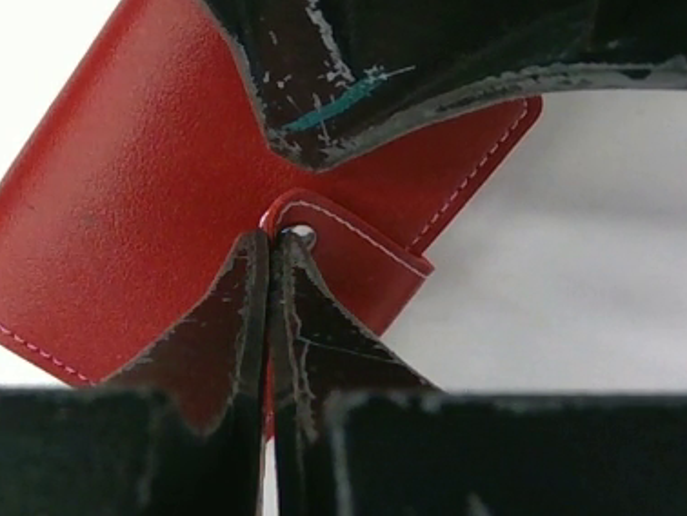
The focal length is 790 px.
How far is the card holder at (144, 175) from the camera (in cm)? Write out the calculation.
Actual size ≈ 7.8 cm
Opposite edges: (66, 86), (399, 308)
Apparent size = √((399 − 66)² + (308 − 86)²) = 400 px
Distance = focal length × actual size ÷ apparent size = 790 × 7.8 ÷ 400 = 15.4 cm
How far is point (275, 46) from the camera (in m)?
0.12
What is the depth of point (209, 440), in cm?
4.2
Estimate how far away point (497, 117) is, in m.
0.15
